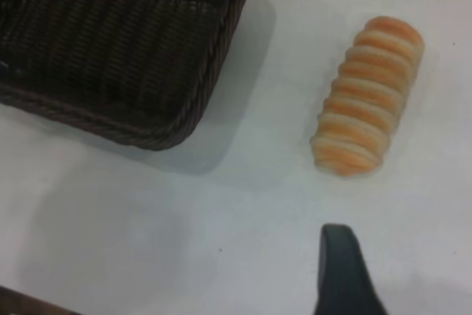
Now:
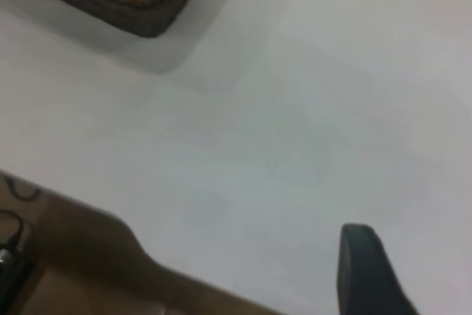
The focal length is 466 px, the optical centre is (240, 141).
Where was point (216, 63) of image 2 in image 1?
[264, 148]
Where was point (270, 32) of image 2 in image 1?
[321, 98]
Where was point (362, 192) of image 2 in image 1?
[462, 293]
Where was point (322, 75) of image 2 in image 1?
[392, 144]
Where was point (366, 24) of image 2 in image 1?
[439, 65]
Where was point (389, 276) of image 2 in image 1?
on the gripper
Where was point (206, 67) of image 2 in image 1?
[253, 155]
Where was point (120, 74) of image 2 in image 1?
[164, 179]
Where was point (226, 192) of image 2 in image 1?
[297, 310]
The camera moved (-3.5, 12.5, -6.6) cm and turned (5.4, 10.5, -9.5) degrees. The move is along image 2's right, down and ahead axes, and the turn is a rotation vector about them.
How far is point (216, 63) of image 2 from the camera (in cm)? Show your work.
In image 1: (264, 148)
Lens distortion: small
Corrected for the turn = (264, 148) rotated by (-5.4, -10.5, 9.5) degrees = (173, 189)
Disparity in y = 189 − 63 = 126 px
Pixels from centre = 189 − 141 = 48 px
Depth = (focal length × move down − pixels from centre × move ahead) / disparity = (466 × 12.5 − 48 × (-6.6)) / 126 = (5825 − (-316.8)) / 126 = 6141.8 / 126 = 48.7 cm
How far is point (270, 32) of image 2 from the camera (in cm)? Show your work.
In image 1: (321, 98)
Lens distortion: small
Corrected for the turn = (321, 98) rotated by (-5.4, -10.5, 9.5) degrees = (237, 149)
Disparity in y = 149 − 32 = 117 px
Pixels from centre = 149 − 141 = 8 px
Depth = (focal length × move down − pixels from centre × move ahead) / disparity = (466 × 12.5 − 8 × (-6.6)) / 117 = (5825 − (-52.8)) / 117 = 5877.8 / 117 = 50.2 cm
